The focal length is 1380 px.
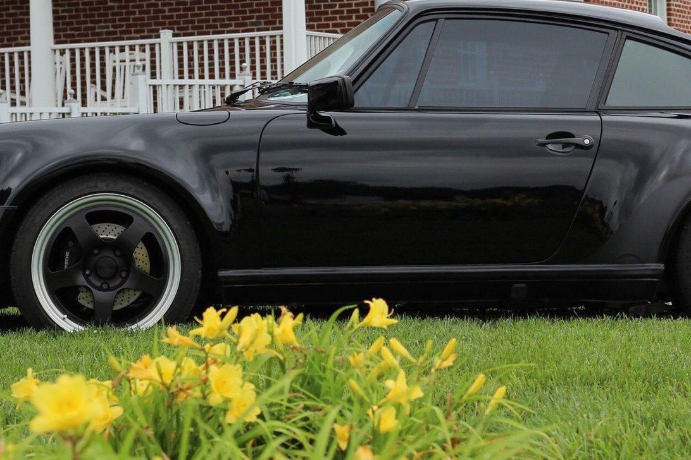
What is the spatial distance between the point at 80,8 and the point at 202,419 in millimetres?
16848

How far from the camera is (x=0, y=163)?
6184mm

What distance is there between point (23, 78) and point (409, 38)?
13.7 meters

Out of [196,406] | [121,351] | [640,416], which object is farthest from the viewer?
[121,351]

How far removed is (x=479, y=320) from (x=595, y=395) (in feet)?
6.58

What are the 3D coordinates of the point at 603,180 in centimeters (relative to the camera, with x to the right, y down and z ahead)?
(115, -22, 610)

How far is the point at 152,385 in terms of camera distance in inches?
116

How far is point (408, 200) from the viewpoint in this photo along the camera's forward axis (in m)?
6.09

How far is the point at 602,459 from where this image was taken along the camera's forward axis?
3478 millimetres

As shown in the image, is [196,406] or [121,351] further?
[121,351]

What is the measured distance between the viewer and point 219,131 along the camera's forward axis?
6.13 m

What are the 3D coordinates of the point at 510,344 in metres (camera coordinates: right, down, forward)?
(0.64, 0.44, 5.35)

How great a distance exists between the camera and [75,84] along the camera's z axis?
1900 cm

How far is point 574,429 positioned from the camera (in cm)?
373

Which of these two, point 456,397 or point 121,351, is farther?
point 121,351

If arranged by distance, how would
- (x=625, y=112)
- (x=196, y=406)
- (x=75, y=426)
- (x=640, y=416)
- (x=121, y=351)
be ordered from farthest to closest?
(x=625, y=112) > (x=121, y=351) > (x=640, y=416) > (x=196, y=406) > (x=75, y=426)

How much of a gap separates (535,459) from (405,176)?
2932 millimetres

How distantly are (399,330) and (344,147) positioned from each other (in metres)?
0.87

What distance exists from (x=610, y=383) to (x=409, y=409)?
72.1 inches

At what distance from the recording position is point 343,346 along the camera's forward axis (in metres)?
3.50

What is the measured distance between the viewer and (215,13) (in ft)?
60.5

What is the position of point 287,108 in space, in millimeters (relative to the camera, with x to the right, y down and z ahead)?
(-259, -548, 6264)

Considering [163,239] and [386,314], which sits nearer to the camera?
[386,314]
